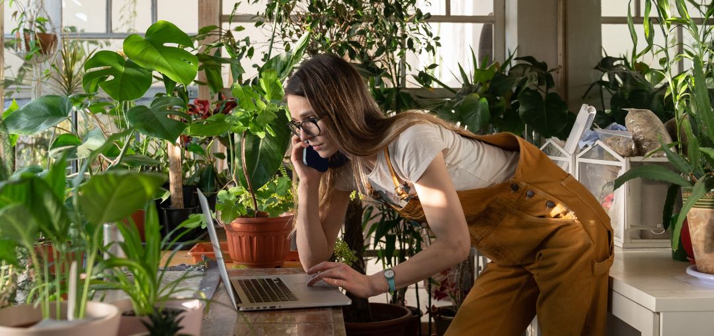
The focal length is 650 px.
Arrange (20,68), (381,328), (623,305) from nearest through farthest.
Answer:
(623,305)
(381,328)
(20,68)

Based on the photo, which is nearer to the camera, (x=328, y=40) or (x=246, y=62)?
(x=328, y=40)

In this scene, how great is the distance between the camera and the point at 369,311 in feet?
9.08

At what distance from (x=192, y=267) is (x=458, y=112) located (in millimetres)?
1485

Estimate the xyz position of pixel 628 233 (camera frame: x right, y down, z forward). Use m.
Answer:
(0.93, 0.22, 2.21)

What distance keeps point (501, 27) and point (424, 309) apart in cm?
168

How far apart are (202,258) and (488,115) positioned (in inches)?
54.5

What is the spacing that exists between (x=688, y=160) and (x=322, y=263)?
3.25 feet

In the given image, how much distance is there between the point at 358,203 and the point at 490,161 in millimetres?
1126

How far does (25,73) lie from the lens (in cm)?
322

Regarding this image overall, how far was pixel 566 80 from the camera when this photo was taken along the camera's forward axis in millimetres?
3100

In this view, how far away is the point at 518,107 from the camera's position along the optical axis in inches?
118

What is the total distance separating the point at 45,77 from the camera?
3.01 m

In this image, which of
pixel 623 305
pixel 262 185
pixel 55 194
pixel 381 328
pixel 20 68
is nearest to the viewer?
pixel 55 194

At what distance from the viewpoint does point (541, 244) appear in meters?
1.79

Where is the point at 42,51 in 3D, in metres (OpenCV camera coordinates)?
(-1.45, -0.54, 2.99)

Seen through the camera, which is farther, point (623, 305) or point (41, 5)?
point (41, 5)

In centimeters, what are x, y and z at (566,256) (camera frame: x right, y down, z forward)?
(55, 23, 169)

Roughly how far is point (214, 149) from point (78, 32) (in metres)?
0.90

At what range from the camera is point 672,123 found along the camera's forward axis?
7.90 feet

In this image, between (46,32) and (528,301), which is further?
(46,32)

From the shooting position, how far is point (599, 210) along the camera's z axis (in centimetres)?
180

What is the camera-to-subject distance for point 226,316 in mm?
1301
